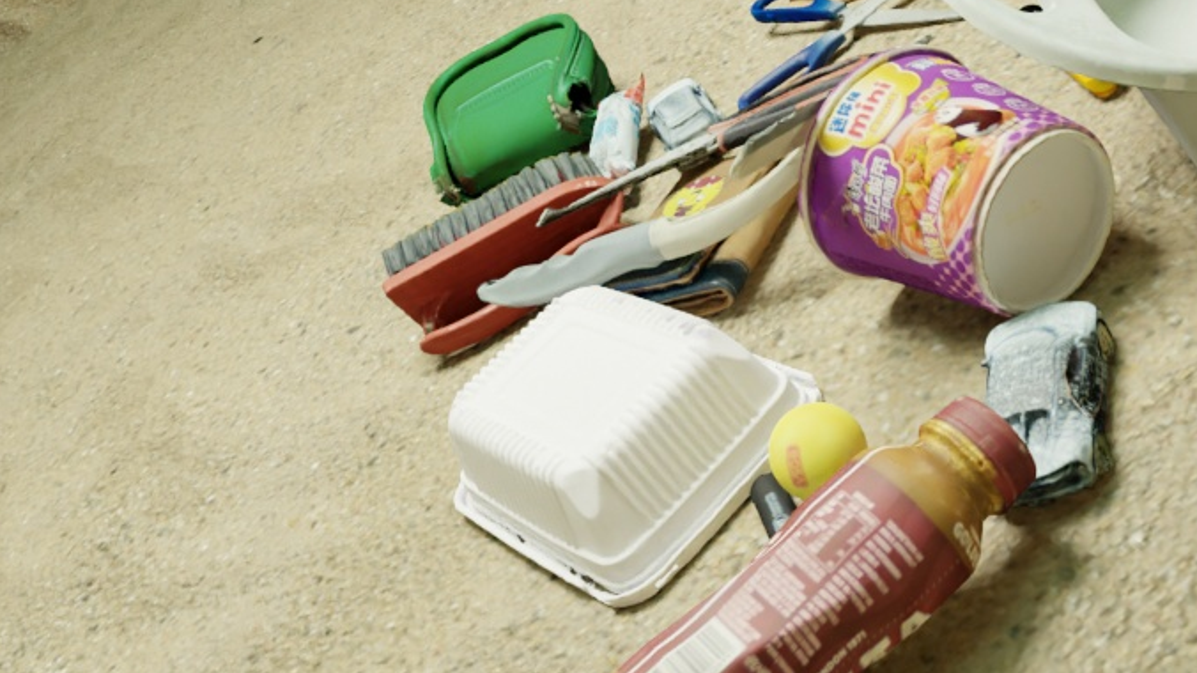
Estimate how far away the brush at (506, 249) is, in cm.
93.7
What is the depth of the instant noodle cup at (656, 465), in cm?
74.6
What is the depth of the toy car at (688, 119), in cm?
98.9
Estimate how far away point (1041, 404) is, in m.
0.61
